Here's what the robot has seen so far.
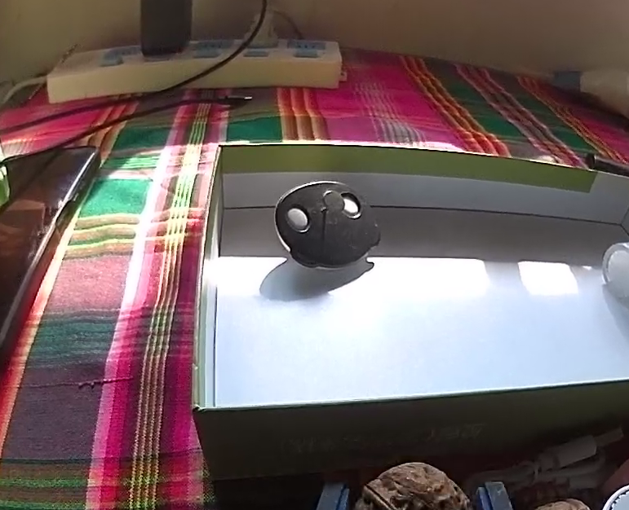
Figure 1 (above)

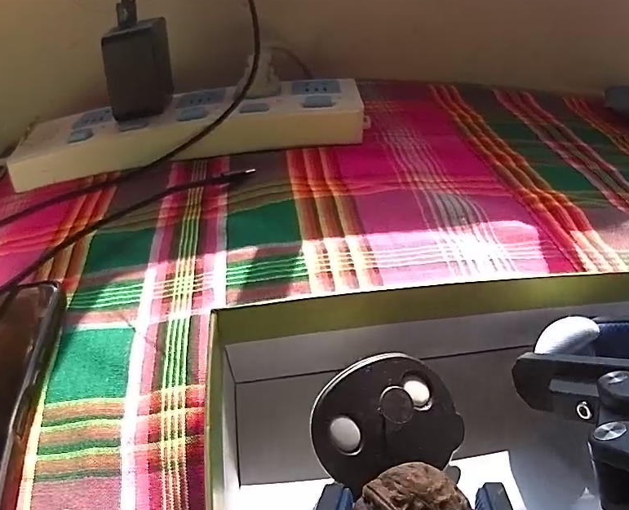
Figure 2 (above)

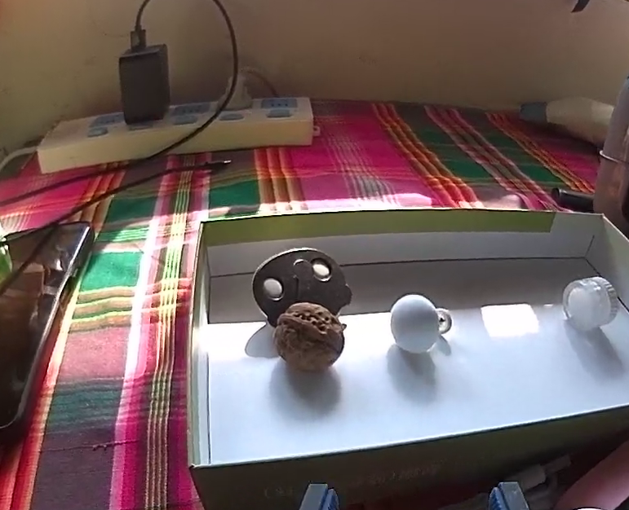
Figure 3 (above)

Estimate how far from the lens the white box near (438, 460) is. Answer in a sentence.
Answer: I'd estimate 14.9 centimetres.
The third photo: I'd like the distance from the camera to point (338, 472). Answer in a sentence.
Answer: I'd say 14.5 centimetres.
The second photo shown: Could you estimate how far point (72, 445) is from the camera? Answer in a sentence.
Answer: The camera is 15.5 centimetres from point (72, 445).
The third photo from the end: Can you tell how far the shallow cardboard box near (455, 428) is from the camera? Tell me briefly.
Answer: Close to 13.1 centimetres.
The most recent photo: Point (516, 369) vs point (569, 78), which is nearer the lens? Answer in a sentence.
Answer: That's point (516, 369).
